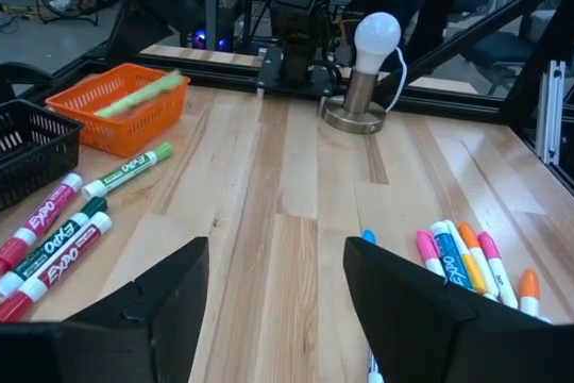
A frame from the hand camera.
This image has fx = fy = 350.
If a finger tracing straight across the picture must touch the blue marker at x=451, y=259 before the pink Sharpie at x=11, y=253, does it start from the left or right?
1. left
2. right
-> 2
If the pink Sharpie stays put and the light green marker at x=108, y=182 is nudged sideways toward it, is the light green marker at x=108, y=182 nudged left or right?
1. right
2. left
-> 2
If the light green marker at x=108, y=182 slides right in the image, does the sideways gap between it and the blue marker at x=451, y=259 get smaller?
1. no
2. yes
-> 2
